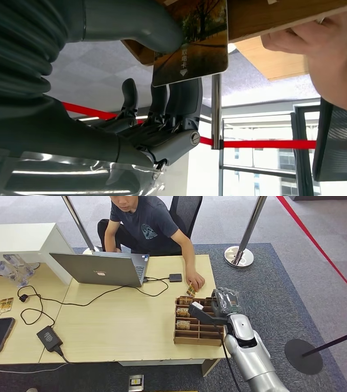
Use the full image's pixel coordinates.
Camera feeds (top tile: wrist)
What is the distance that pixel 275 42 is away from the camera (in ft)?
0.781

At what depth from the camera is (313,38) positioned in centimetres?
21.9

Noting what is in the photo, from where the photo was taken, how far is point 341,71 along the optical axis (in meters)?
0.295

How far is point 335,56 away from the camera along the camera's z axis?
0.845 feet
